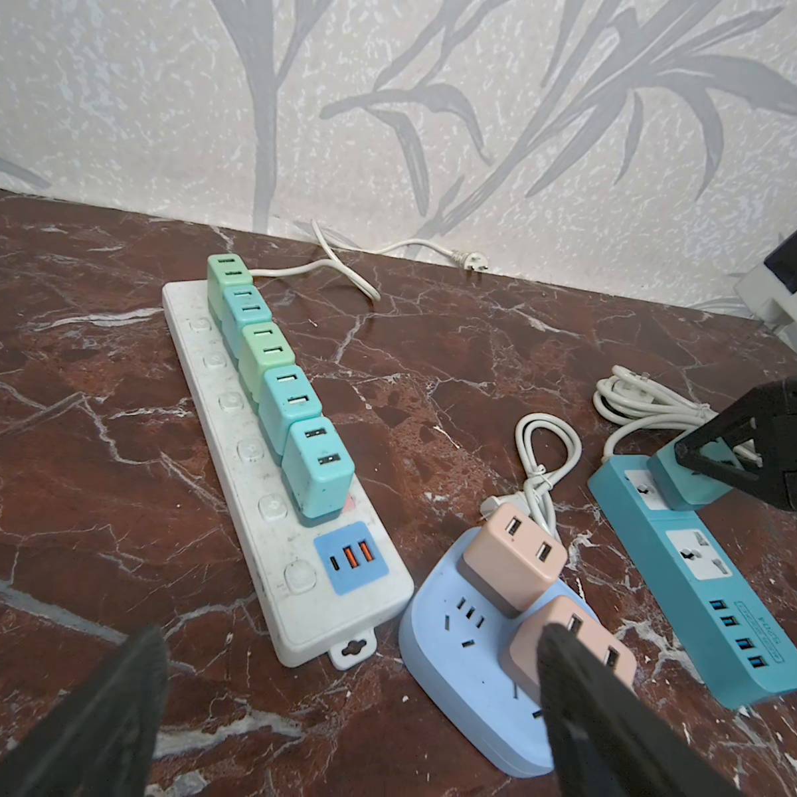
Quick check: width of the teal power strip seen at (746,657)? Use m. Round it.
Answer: 0.06 m
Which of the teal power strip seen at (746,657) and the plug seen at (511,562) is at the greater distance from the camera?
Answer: the teal power strip
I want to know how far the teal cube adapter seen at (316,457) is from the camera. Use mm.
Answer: 239 mm
